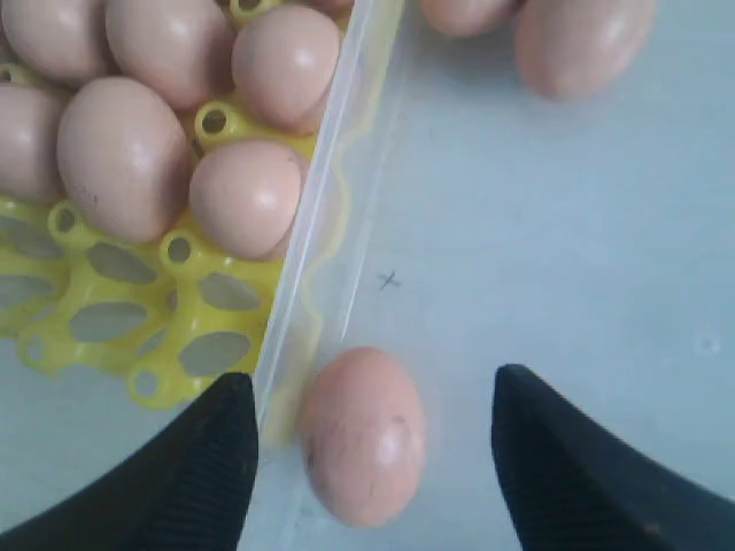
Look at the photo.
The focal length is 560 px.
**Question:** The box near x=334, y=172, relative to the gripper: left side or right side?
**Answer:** left

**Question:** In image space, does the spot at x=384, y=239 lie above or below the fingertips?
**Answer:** above

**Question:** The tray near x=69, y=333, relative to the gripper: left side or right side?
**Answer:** left

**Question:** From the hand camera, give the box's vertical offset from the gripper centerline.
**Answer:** up by 3.2 cm

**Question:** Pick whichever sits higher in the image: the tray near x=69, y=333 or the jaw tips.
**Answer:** the tray near x=69, y=333

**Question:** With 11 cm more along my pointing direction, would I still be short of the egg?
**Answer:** no

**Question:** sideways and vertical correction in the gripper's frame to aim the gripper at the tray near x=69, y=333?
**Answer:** left by 11.0 cm, down by 2.8 cm

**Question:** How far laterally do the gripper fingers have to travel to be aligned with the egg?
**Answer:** left by 0.1 cm

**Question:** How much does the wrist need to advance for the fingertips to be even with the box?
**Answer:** approximately 9.0 cm

